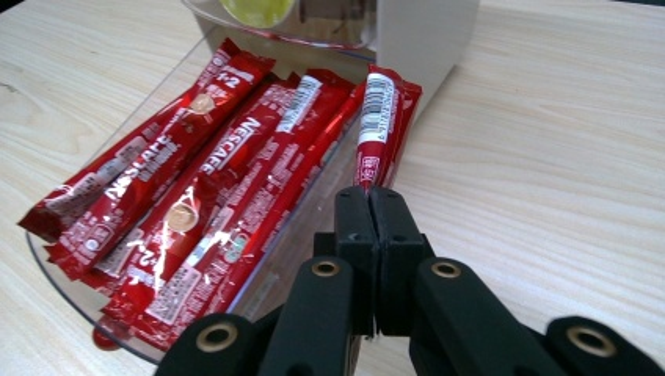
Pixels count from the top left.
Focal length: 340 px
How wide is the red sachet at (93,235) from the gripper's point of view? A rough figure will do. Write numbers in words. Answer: Eighteen millimetres
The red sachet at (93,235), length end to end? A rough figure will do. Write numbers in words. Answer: One hundred forty-eight millimetres
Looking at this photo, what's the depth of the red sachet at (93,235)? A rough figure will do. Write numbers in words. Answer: One hundred fifty-four millimetres
